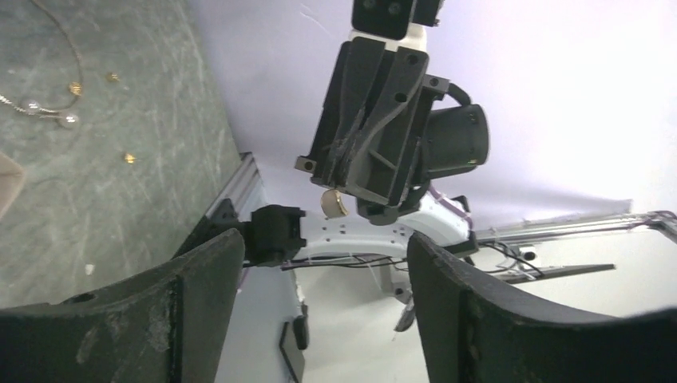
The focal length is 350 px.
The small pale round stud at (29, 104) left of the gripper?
yes

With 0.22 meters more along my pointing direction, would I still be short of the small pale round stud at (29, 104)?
no

